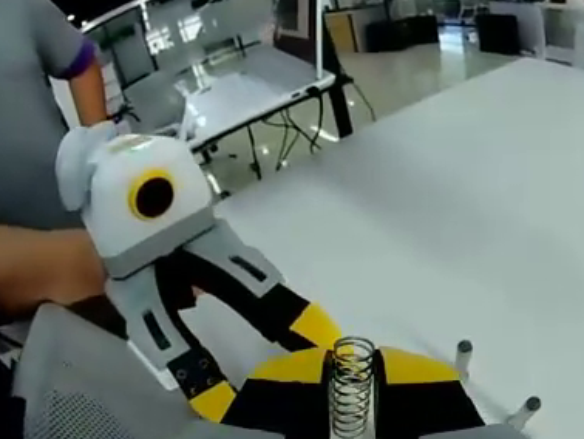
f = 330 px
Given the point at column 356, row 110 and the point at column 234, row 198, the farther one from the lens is the point at column 356, row 110.
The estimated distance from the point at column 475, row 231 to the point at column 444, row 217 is 0.05 m.
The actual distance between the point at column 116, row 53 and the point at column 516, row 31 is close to 5.54 m.
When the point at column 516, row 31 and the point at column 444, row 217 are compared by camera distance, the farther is the point at column 516, row 31.
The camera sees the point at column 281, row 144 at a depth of 2.62 m.
